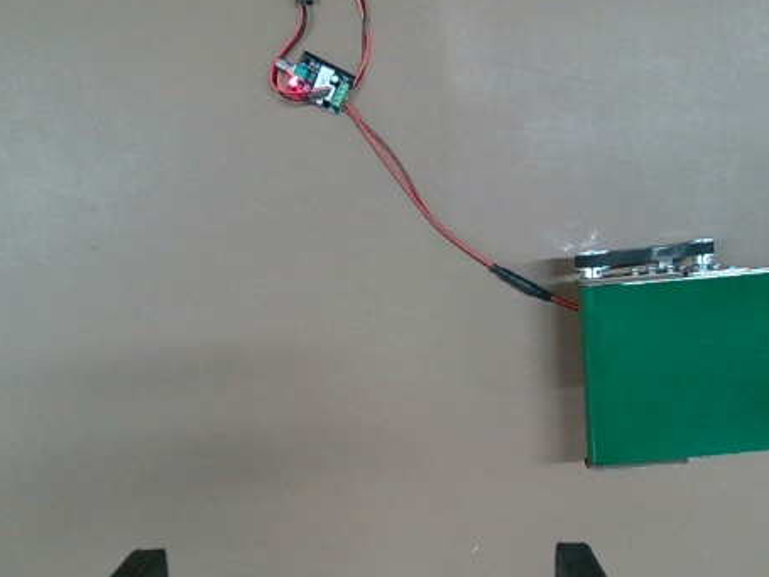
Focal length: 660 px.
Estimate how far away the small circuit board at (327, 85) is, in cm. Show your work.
Actual size: about 4.9 cm
Edge pixels: (295, 69), (348, 96)
Size in pixels = sqrt((348 - 295)^2 + (96 - 69)^2) = 59 px
Distance = focal length * actual size / size in pixels = 660 * 4.9 / 59 = 54.8 cm
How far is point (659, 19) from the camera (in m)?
0.548
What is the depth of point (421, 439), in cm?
60.7
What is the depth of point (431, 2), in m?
0.548
